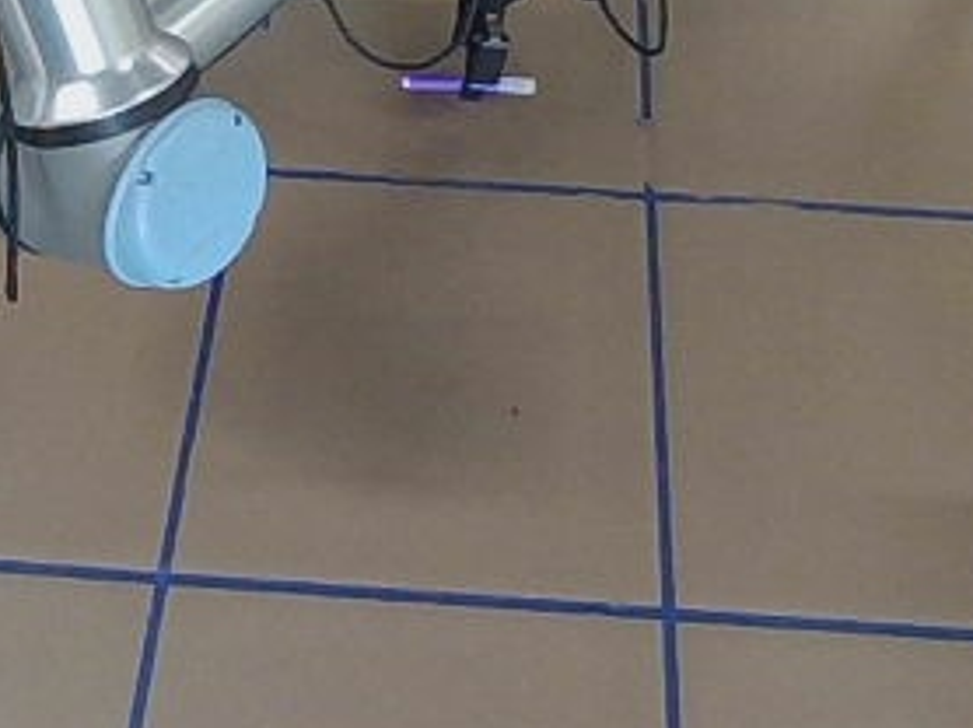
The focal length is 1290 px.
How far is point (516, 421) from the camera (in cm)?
110.4
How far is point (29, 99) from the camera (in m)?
0.740
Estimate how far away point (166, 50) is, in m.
0.754
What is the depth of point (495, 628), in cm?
100.1
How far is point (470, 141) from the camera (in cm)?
127.6
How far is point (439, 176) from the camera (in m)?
1.255
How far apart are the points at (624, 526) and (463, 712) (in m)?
0.198
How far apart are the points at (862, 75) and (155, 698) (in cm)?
90.9
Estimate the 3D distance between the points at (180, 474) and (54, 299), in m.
0.213
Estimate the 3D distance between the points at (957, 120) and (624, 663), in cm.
66.1
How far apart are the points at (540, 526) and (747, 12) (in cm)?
63.0
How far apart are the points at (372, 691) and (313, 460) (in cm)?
19.5
